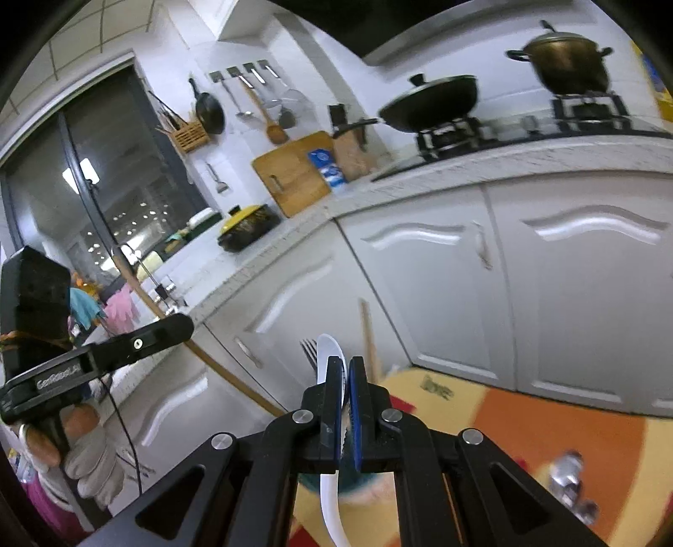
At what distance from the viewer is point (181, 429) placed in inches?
20.40

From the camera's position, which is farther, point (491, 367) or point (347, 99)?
point (347, 99)

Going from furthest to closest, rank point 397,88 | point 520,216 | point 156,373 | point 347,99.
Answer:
point 347,99, point 397,88, point 156,373, point 520,216

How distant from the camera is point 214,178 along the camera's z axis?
100.2 cm

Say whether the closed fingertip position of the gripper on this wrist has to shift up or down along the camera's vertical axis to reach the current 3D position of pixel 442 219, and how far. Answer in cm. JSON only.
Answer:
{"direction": "up", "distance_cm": 20.7}

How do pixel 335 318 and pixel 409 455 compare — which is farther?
pixel 335 318

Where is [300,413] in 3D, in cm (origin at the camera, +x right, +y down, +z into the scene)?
(-1.3, 3.8, 8.0)

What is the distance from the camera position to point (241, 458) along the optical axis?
0.203 feet

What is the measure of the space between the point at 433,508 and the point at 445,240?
571 millimetres

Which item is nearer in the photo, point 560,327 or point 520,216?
point 520,216

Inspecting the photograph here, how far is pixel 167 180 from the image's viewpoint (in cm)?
100.6

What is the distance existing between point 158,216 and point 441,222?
1.24 meters

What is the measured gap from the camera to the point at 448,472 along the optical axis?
0.06 m

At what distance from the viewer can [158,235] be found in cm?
101.1

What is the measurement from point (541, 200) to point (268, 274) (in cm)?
62.6

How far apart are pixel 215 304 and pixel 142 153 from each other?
3.693 feet

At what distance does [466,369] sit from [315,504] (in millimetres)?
691

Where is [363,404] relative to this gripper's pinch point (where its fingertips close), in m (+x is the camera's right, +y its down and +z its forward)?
(0.007, 0.000, -0.044)

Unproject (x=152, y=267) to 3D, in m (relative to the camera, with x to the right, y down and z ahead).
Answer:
(-0.796, -0.135, 0.896)

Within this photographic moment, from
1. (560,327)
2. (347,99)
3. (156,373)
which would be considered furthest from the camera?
(347,99)

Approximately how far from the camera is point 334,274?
77.3 cm

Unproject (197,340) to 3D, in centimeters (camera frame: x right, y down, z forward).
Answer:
(-33.2, 9.9, 54.5)

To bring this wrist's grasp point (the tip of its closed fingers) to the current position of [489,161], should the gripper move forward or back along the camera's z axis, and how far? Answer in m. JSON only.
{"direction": "forward", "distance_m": 0.201}

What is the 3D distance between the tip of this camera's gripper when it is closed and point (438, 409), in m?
0.28

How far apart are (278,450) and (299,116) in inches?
49.24

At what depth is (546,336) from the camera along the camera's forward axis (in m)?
0.48

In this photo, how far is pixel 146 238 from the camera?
97.8 cm
